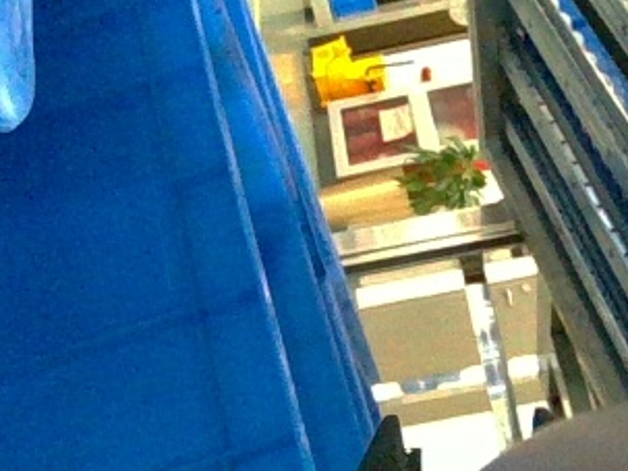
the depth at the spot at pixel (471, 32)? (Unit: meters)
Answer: I'd say 1.220 meters.
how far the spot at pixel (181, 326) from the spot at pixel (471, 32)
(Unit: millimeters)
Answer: Close to 976 millimeters.
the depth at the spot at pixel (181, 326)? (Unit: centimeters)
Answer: Depth: 34.8 centimeters.
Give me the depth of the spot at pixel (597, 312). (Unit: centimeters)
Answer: 110.3 centimeters or so.
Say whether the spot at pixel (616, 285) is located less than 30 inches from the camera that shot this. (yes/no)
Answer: No.
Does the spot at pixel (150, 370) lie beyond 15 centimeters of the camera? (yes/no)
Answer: Yes.
